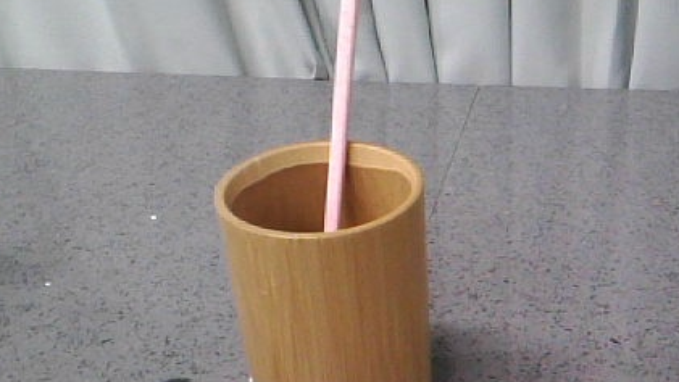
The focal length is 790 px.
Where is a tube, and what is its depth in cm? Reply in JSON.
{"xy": [333, 329], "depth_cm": 30.0}
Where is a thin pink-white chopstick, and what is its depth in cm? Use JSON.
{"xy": [342, 70], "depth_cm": 32.4}
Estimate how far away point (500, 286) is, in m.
0.472
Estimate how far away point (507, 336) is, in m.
0.432
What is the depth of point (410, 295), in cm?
31.3
